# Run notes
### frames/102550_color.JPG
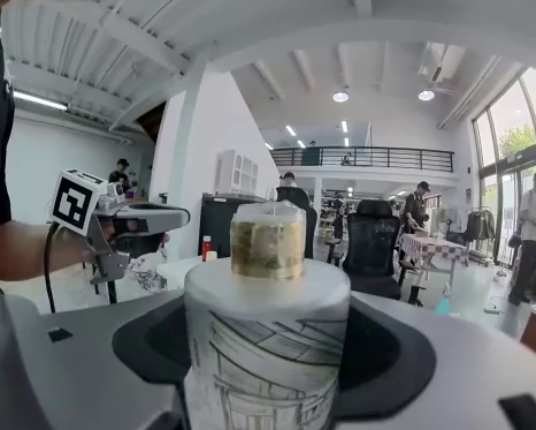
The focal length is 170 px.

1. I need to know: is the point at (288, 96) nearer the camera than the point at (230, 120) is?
Nope.
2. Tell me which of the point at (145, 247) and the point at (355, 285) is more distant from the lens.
The farther one is the point at (355, 285).
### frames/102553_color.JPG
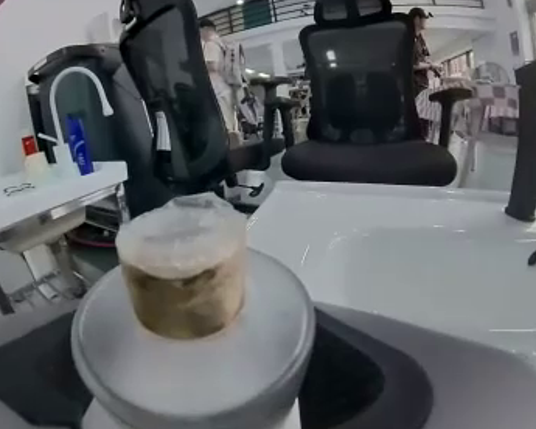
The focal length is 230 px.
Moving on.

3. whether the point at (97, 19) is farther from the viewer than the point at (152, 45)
Yep.
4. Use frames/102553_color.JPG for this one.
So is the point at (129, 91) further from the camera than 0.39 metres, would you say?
Yep.
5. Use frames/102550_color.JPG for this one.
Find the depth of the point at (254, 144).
3.91 metres, roughly.
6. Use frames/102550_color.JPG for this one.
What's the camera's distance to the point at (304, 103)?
Somewhere near 6.64 metres.
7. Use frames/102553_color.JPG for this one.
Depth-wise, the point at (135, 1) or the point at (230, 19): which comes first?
The point at (135, 1) is closer.
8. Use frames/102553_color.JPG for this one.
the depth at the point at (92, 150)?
The depth is 0.87 metres.
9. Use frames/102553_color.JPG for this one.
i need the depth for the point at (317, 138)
Close to 1.07 metres.
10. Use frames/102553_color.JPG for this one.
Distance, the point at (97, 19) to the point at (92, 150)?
They're about 2.07 metres apart.
